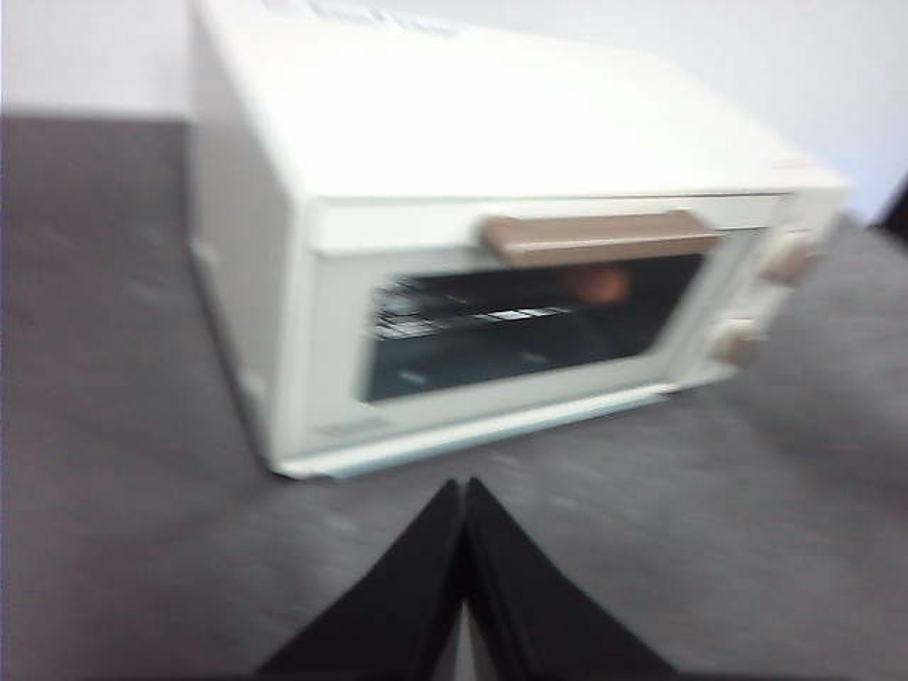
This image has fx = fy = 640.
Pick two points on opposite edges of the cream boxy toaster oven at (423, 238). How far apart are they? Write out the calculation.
Physical size ≈ 42.9 cm
Opposite edges: (192, 238), (822, 238)
Size in the image = 822 − 192 = 630 px
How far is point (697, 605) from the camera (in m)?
0.396
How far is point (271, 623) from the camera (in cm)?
32.1
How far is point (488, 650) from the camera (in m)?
0.094
